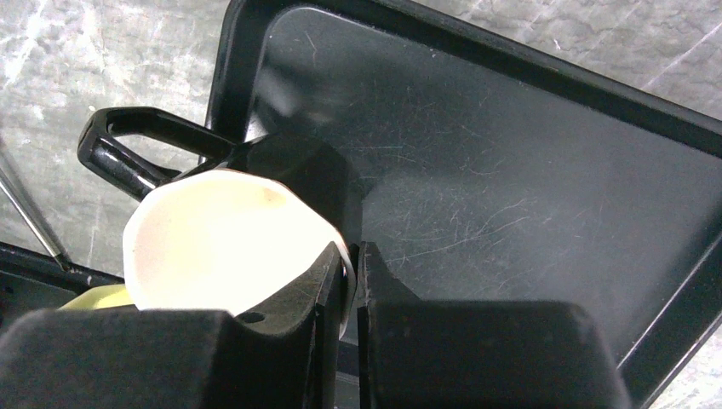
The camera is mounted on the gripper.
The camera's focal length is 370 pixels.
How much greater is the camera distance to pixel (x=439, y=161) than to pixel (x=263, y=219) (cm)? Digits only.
5.5
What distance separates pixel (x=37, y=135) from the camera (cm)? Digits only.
22.8
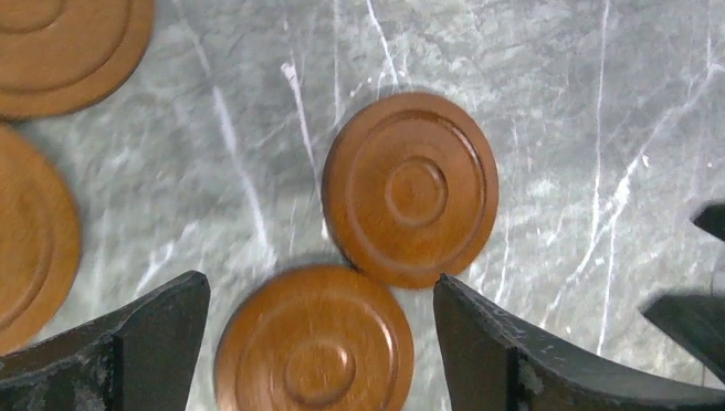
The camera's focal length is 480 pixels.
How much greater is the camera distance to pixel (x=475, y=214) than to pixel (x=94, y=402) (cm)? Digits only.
21.1
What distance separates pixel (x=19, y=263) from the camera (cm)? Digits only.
18.8
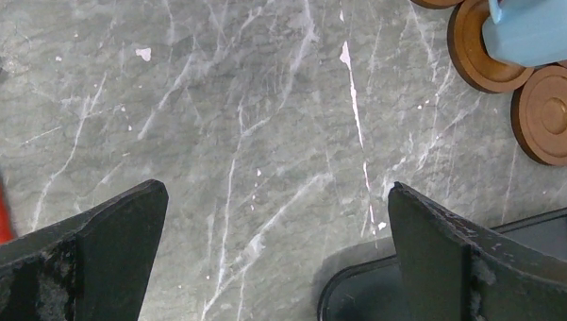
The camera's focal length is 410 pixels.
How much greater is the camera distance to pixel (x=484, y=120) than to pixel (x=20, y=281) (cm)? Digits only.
35.0
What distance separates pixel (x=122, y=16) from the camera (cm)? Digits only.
32.5
